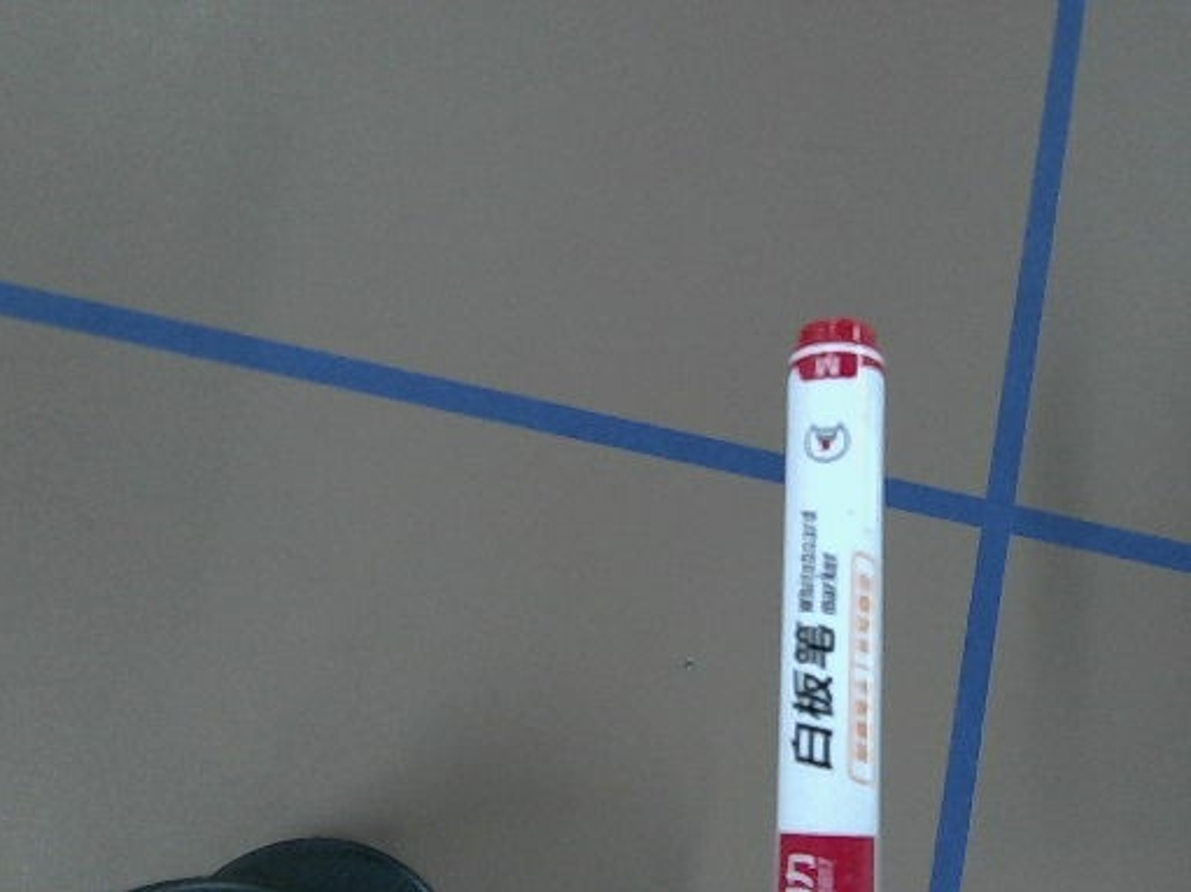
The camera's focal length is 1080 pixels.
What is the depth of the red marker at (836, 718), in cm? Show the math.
Physical size ≈ 1.4 cm
Edges: (781, 718), (876, 719)
Size in pixels = sqrt((876 - 781)^2 + (719 - 718)^2) = 95 px
Distance = focal length * physical size / size in pixels = 1080 * 1.4 / 95 = 15.9 cm
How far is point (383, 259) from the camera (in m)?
0.339
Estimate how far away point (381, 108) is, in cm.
34.3
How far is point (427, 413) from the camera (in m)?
0.337
